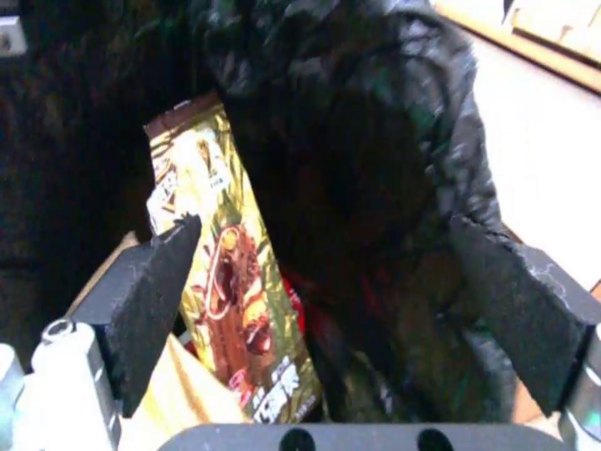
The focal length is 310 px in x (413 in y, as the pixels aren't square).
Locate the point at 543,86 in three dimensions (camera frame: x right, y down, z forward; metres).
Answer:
(0.300, -0.128, 0.374)

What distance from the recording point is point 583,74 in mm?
344

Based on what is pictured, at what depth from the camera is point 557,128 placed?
0.36 meters

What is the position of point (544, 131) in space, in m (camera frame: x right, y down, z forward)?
(0.303, -0.087, 0.376)

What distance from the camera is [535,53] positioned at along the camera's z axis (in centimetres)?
38.5

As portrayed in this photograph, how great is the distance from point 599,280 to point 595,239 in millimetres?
34

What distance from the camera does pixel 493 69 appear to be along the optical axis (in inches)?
16.84

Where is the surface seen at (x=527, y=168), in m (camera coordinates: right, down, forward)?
(0.296, -0.055, 0.395)

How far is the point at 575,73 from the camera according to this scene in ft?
1.15

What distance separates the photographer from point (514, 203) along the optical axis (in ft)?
1.35

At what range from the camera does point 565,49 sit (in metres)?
0.39

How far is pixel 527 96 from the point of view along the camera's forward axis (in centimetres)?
39.1

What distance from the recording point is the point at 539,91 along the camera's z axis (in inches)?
14.91
